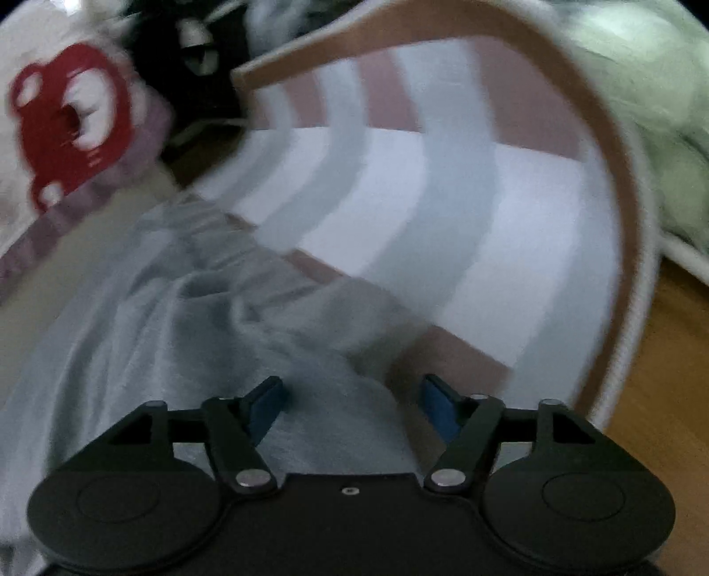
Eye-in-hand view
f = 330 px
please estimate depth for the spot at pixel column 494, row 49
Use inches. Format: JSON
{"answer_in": 5.0}

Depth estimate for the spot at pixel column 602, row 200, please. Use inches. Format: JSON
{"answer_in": 5.4}

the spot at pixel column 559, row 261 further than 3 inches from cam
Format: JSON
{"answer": true}

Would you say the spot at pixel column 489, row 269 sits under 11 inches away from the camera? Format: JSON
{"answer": true}

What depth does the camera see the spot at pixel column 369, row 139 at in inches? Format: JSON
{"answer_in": 10.2}

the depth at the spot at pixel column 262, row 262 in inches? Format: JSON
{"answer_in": 9.6}

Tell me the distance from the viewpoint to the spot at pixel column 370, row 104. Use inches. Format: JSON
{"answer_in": 9.3}

